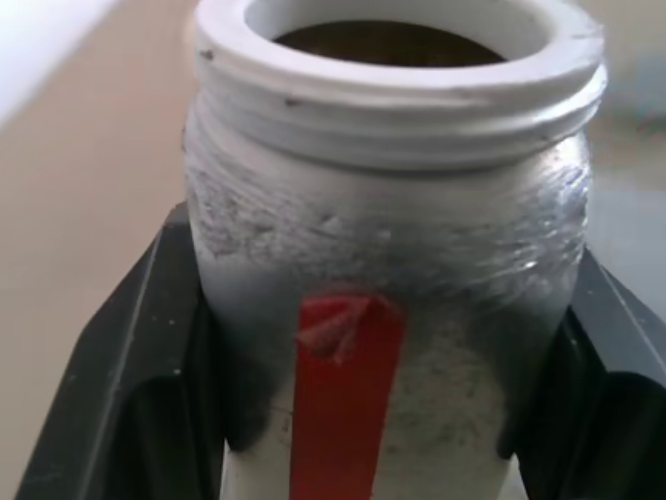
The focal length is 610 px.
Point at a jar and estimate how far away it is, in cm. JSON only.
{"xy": [386, 193], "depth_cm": 5.3}
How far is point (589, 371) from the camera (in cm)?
6.1
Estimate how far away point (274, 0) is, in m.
0.07
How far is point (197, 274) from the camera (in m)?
0.07
